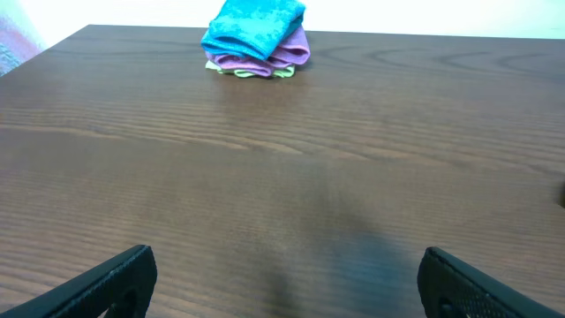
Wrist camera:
How far left or right, up or down, and forward or back must the fingertips move to reach the bright blue cloth at 253,23? A rough figure will do.
=> Left by 4 cm, up by 7 cm and forward by 36 cm.
Along the gripper's pointing direction, would the purple cloth at 291,53 lie beyond a 15 cm advance? Reply YES or NO.
=> YES.
Operator question: how far should I jog the arm left/right and up/down to center on the purple cloth at 291,53? A rough figure will do.
=> Right by 1 cm and up by 3 cm.
